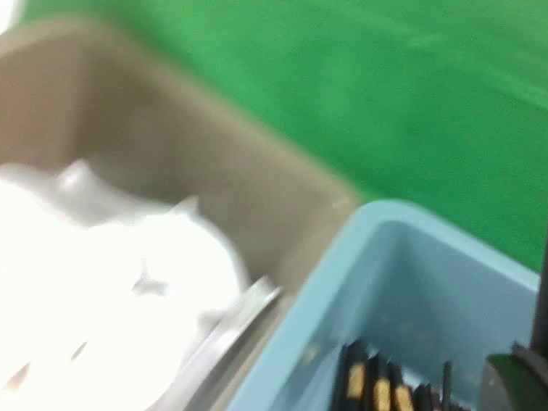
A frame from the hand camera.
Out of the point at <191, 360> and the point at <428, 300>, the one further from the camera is the point at <428, 300>.
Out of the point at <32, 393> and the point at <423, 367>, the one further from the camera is the point at <423, 367>.
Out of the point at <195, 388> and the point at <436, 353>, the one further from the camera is the point at <436, 353>.
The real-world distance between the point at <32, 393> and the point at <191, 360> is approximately 7.0 cm.
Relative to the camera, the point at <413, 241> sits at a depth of 34.5 cm.
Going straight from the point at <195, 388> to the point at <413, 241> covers 13.6 cm.
